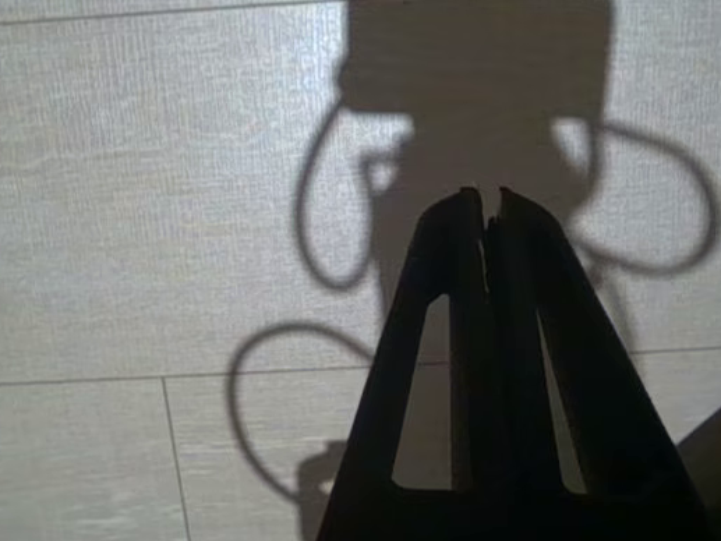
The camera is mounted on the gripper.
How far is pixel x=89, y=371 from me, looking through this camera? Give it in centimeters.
52.0
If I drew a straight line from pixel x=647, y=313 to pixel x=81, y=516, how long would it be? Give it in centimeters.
35.2
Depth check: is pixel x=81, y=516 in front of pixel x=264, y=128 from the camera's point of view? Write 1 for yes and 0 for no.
0
